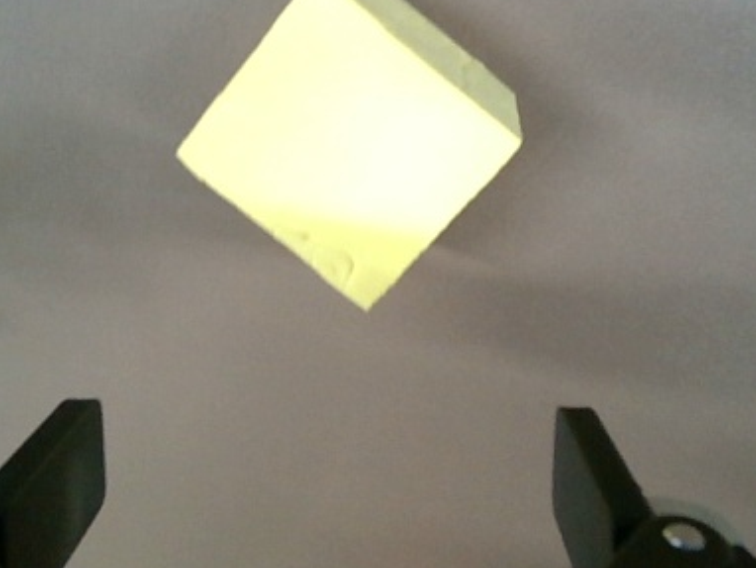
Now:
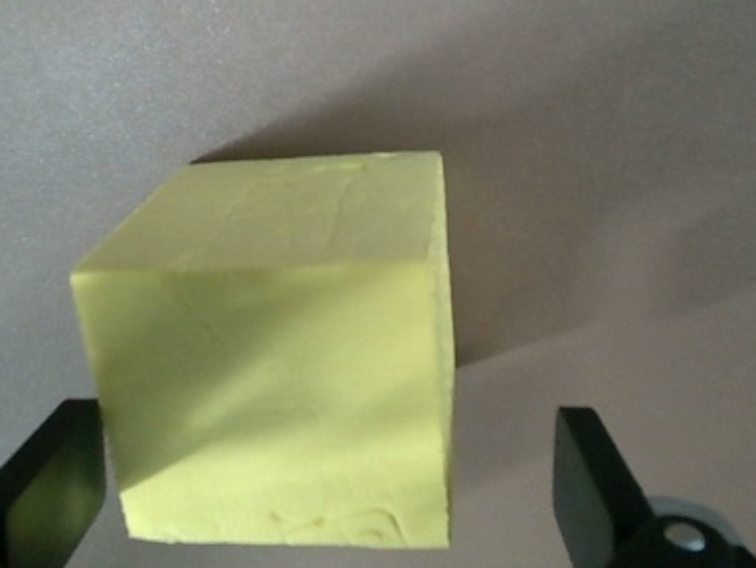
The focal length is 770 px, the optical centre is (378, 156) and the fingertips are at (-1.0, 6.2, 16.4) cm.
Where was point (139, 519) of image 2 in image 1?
[190, 150]
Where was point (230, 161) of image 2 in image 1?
out of view
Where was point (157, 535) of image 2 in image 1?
[194, 166]
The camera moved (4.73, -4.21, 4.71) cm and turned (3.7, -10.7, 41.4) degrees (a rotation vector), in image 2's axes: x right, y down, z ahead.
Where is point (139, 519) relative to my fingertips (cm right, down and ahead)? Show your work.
In image 1: (190, 150)
Lens distortion: small
With the camera's turn undone = (190, 150) rotated by (-3.7, 10.7, -41.4) degrees = (384, 270)
Parallax in y = 270 - 519 = -249 px
Pixels from centre = 270 - 156 = 114 px
Depth = (focal length * move down - pixels from centre * move ahead) / parallax = (770 * (-4.21) - 114 * 4.71) / (-249) = (-3241.7 - 536.94) / (-249) = -3778.64 / (-249) = 15.2 cm
Right of the camera = (x - centre x) * depth / focal length = (139 - 378) * 15.2 / 770 = -4.7 cm
Down from the camera = (y - centre y) * depth / focal length = (519 - 156) * 15.2 / 770 = 7.2 cm
Offset = (right, down, depth) - fingertips = (-4.7, 7.2, 15.2) - (-1.0, 6.2, 16.4) = (-3.7, 1.0, -1.2) cm
Would closing now pinch that exact spot? maybe
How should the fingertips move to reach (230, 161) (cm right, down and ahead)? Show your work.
In image 1: out of view, so can't triangulate
Depth by eye: about 18.6 cm
Right of the camera = (x - centre x) * depth / focal length = (230 - 378) * 18.6 / 770 = -3.6 cm
Down from the camera = (y - centre y) * depth / focal length = (161 - 156) * 18.6 / 770 = 0.1 cm
Offset = (right, down, depth) - fingertips = (-3.6, 0.1, 18.6) - (-1.0, 6.2, 16.4) = (-2.6, -6.1, 2.2) cm
Would closing now pinch that exact spot? no
